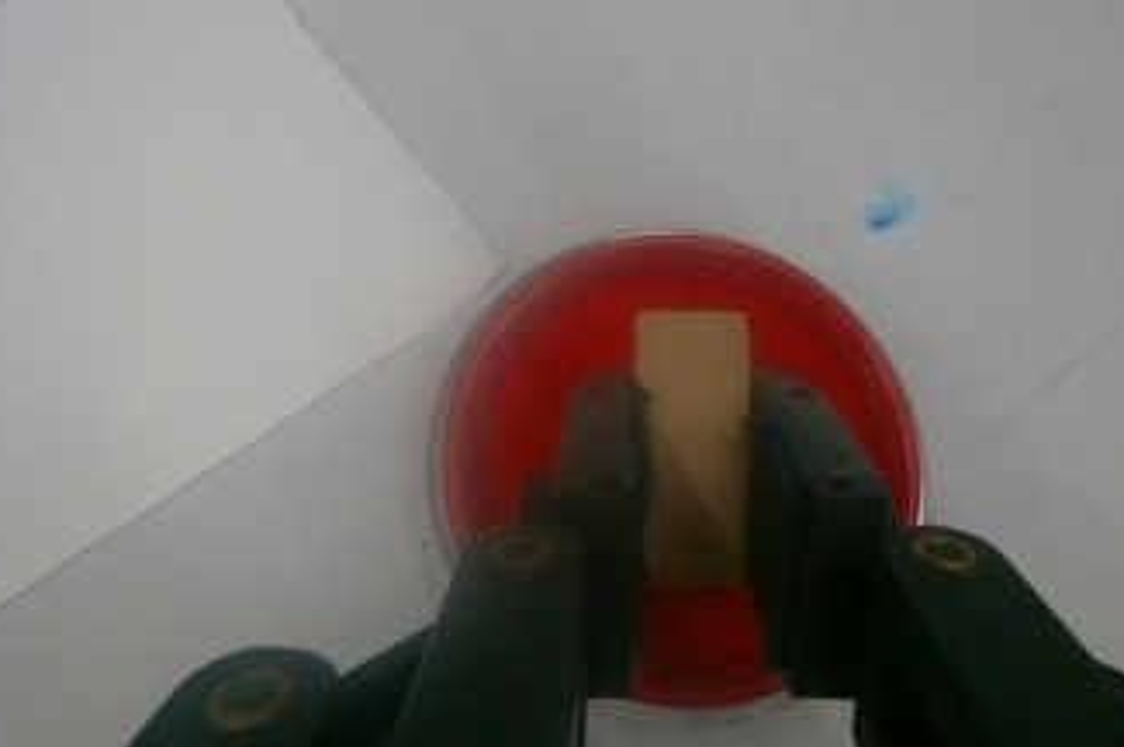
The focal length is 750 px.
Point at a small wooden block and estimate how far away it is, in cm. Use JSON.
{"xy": [693, 354], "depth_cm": 9.8}
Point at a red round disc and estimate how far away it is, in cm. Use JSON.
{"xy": [551, 337], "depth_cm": 12.2}
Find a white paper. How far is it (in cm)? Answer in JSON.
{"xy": [185, 240], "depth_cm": 13.3}
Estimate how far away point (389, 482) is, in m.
0.13
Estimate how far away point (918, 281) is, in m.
0.15
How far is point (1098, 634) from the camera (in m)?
0.13
